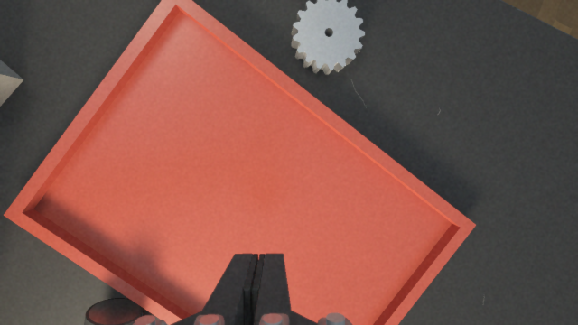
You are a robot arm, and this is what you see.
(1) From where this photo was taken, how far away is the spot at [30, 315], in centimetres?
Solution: 21.8 centimetres
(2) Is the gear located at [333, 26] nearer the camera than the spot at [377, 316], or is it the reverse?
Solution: the gear located at [333, 26]
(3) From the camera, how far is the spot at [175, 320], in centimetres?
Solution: 21.1 centimetres
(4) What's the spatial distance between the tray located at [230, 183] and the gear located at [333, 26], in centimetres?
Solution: 12.1 centimetres
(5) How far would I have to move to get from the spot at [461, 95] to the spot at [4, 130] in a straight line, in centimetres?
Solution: 30.8 centimetres
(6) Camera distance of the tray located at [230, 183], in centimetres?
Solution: 21.6 centimetres
